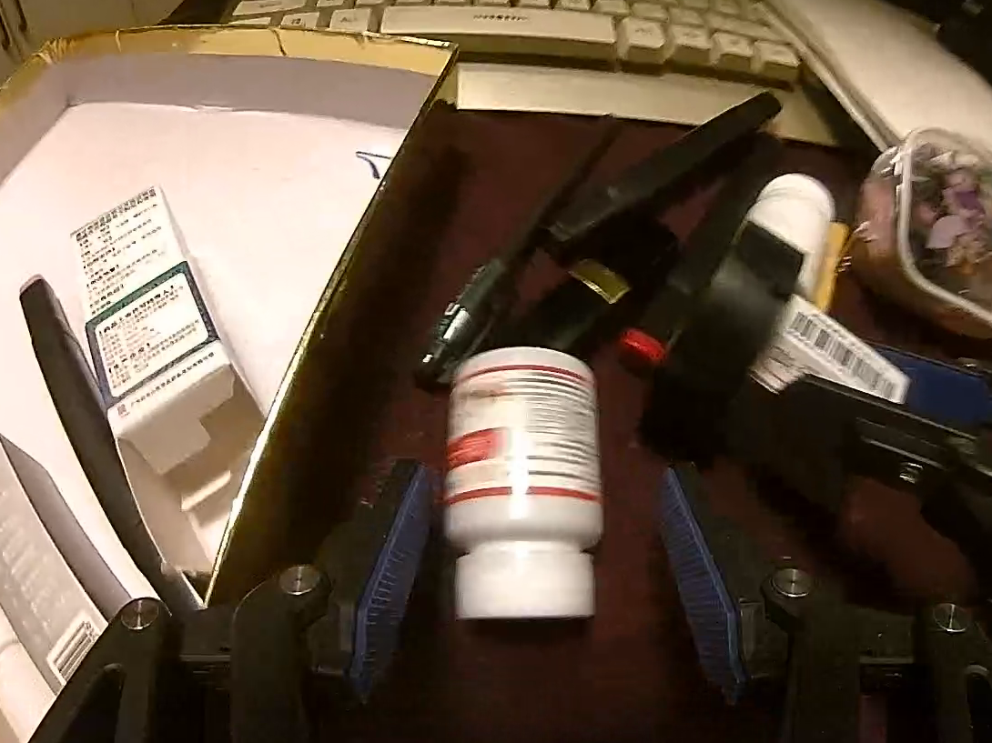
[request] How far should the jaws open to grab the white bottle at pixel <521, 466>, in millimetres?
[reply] Around 35 mm, I'd say.
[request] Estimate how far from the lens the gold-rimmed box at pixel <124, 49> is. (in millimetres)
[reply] Estimated at 174 mm.
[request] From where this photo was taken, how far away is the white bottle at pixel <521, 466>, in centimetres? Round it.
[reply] Its depth is about 12 cm.
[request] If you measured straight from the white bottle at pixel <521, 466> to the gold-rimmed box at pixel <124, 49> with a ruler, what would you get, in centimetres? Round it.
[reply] roughly 25 cm
